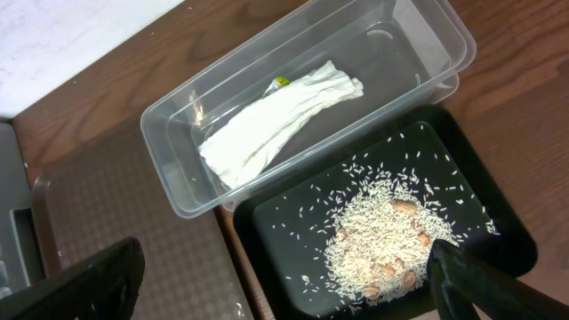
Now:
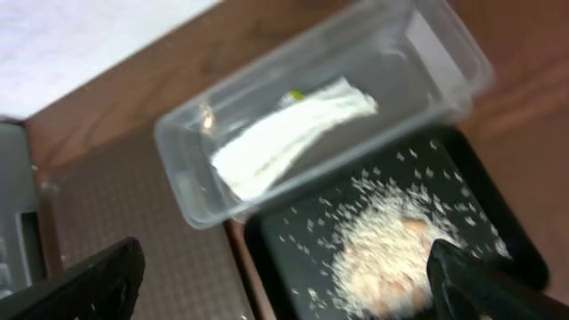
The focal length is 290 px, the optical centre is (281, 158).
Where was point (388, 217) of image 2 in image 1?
[379, 200]
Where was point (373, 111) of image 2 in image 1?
[360, 94]
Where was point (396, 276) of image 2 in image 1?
[387, 259]
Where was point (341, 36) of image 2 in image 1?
[324, 17]
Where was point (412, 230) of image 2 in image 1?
[401, 212]
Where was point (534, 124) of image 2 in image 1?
[523, 100]
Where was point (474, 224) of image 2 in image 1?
[462, 202]
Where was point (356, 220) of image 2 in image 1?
[347, 204]
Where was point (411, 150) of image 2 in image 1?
[400, 132]
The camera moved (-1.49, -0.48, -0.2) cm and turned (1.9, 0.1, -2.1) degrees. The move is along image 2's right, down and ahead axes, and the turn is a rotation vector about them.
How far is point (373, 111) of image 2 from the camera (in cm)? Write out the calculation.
In image 1: (360, 94)
Lens distortion: small
Without the rotation = (360, 94) rotated by (-1.9, -0.1, 2.1) degrees = (361, 107)
Shift in x = 361 - 373 = -12 px
Pixels from centre = 361 - 281 = 80 px
Depth = (focal length · move right - pixels from centre · move ahead) / shift = (290 · (-1.49) - 80 · (-0.2)) / (-12) = (-432.1 - (-16)) / (-12) = -416.1 / (-12) = 34.7 cm
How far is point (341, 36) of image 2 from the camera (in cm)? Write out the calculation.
In image 1: (324, 17)
Lens distortion: small
Without the rotation = (324, 17) rotated by (-1.9, -0.1, 2.1) degrees = (328, 30)
Shift in x = 328 - 341 = -13 px
Pixels from centre = 328 - 281 = 47 px
Depth = (focal length · move right - pixels from centre · move ahead) / shift = (290 · (-1.49) - 47 · (-0.2)) / (-13) = (-432.1 - (-9.4)) / (-13) = -422.7 / (-13) = 32.5 cm
